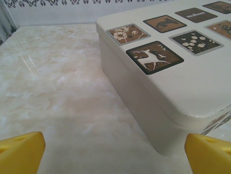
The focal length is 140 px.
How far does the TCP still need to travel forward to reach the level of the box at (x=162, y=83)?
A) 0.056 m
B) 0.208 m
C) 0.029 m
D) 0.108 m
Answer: C)
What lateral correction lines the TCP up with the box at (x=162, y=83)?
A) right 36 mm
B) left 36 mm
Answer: A)
